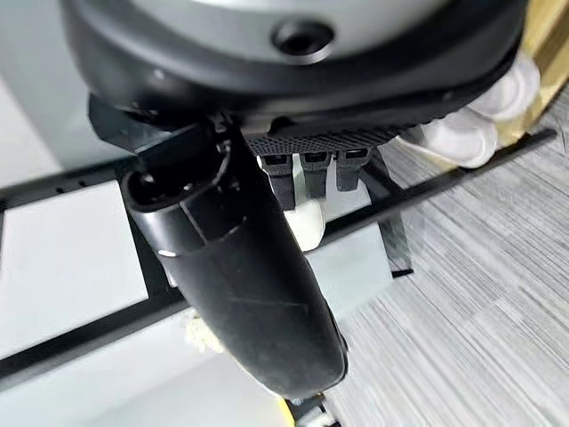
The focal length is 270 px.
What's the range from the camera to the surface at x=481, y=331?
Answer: 80.9 cm
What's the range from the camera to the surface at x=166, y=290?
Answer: 28.6 cm
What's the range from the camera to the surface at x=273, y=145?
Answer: 7.3 cm
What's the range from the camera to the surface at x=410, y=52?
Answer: 4.6 cm
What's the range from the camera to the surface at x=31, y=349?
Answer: 25.1 cm
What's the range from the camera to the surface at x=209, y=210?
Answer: 4.9 cm
